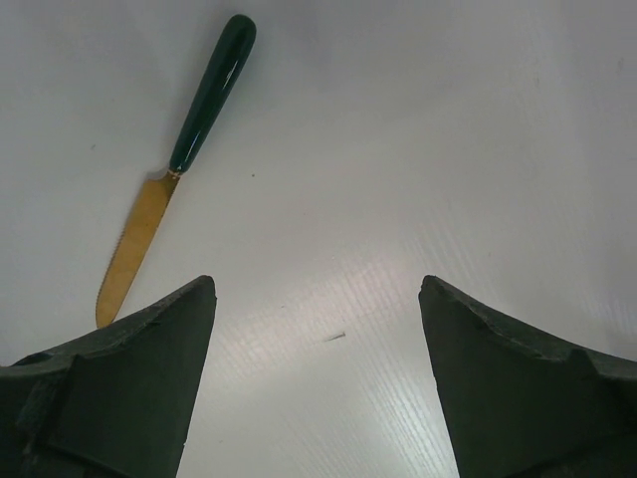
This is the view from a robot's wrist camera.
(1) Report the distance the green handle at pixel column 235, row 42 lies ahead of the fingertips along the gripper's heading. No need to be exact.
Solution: approximately 4 in
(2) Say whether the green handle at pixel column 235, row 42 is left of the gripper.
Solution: yes
